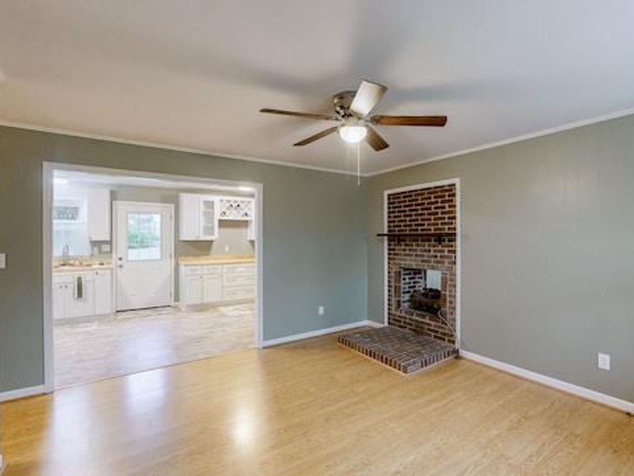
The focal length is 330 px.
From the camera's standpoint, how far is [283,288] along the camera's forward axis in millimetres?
4401

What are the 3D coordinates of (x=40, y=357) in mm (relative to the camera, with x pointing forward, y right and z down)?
(3169, -2421, 1059)

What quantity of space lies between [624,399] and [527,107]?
2.43 meters

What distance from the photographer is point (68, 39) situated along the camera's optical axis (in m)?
1.79

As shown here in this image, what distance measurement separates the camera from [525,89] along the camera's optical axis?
2.10m

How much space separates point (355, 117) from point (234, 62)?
79 cm

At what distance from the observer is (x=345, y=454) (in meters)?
2.10

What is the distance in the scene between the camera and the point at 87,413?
276 centimetres

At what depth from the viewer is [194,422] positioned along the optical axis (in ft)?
8.36

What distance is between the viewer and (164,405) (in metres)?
2.83

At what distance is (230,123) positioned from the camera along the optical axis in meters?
2.93

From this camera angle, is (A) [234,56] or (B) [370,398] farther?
(B) [370,398]

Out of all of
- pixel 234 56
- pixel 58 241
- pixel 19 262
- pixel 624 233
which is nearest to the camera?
pixel 234 56

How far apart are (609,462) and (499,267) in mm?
1778

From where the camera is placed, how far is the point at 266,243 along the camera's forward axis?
14.1 ft

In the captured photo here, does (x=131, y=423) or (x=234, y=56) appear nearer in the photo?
(x=234, y=56)

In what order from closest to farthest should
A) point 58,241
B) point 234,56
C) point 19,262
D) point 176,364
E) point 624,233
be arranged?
point 234,56
point 624,233
point 19,262
point 176,364
point 58,241

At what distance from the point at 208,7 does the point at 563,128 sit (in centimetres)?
295

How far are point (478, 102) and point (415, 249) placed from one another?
7.45ft

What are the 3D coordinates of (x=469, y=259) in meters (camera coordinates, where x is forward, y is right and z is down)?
(3.59, 1.74, 0.25)

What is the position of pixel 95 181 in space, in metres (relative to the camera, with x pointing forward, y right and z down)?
(6.17, -3.82, -0.98)

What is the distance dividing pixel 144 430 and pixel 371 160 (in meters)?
3.53

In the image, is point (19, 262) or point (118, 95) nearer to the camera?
point (118, 95)
